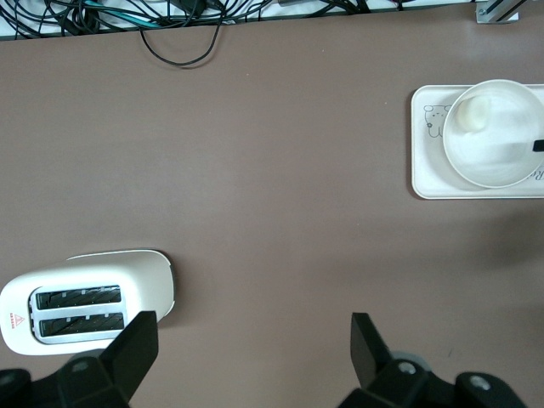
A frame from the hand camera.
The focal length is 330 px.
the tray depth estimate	64.3 cm
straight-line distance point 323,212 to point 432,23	43.2 cm
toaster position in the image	86,297
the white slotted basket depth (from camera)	Not visible
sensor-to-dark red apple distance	Not found
